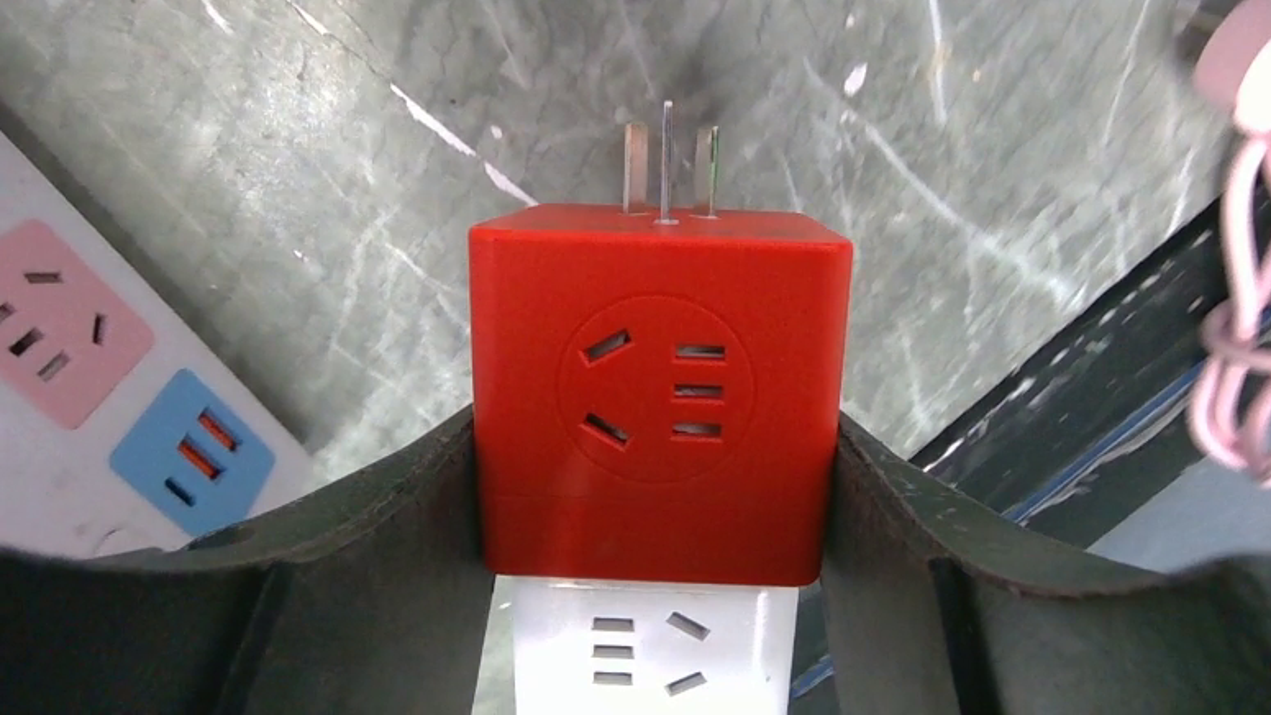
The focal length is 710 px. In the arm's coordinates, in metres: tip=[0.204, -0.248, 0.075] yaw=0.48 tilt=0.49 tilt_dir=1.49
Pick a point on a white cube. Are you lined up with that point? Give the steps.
White cube: at (638, 643)
Going straight down, the gripper lands at: (664, 408)
Error right in the image ≈ -0.013 m
Error up in the image ≈ -0.033 m
Image right, in the arm's axes = (cos(yaw), sin(yaw)) = (cos(0.48), sin(0.48)) = (0.887, 0.462)
Image up, in the arm's axes = (-sin(yaw), cos(yaw)) = (-0.462, 0.887)
Move = error right × image right + error up × image up = -0.013 × (0.887, 0.462) + (-0.033) × (-0.462, 0.887) = (0.004, -0.035) m
Target = tip + move = (0.204, -0.248) + (0.004, -0.035) = (0.208, -0.283) m
Distance to move = √(0.004² + (-0.035)²) = 0.035 m
Lined up (within 0.02 m)? 0.035 ≥ 0.02, so no
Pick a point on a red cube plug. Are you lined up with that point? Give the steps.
Red cube plug: at (660, 371)
Going straight down, the gripper lands at: (664, 408)
Error right in the image ≈ -0.007 m
Error up in the image ≈ 0.025 m
Image right, in the arm's axes = (cos(yaw), sin(yaw)) = (cos(0.48), sin(0.48)) = (0.887, 0.462)
Image up, in the arm's axes = (-sin(yaw), cos(yaw)) = (-0.462, 0.887)
Move = error right × image right + error up × image up = -0.007 × (0.887, 0.462) + 0.025 × (-0.462, 0.887) = (-0.018, 0.019) m
Target = tip + move = (0.204, -0.248) + (-0.018, 0.019) = (0.186, -0.229) m
Distance to move = √((-0.018)² + 0.019²) = 0.026 m
Lined up (within 0.02 m)? 0.026 ≥ 0.02, so no
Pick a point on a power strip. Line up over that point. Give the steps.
Power strip: at (99, 371)
Going straight down, the gripper lands at: (664, 408)
Error right in the image ≈ -0.114 m
Error up in the image ≈ 0.009 m
Image right, in the arm's axes = (cos(yaw), sin(yaw)) = (cos(0.48), sin(0.48)) = (0.887, 0.462)
Image up, in the arm's axes = (-sin(yaw), cos(yaw)) = (-0.462, 0.887)
Move = error right × image right + error up × image up = -0.114 × (0.887, 0.462) + 0.009 × (-0.462, 0.887) = (-0.105, -0.045) m
Target = tip + move = (0.204, -0.248) + (-0.105, -0.045) = (0.099, -0.293) m
Distance to move = √((-0.105)² + (-0.045)²) = 0.114 m
Lined up to begin with (within 0.02 m)? 0.114 ≥ 0.02, so no
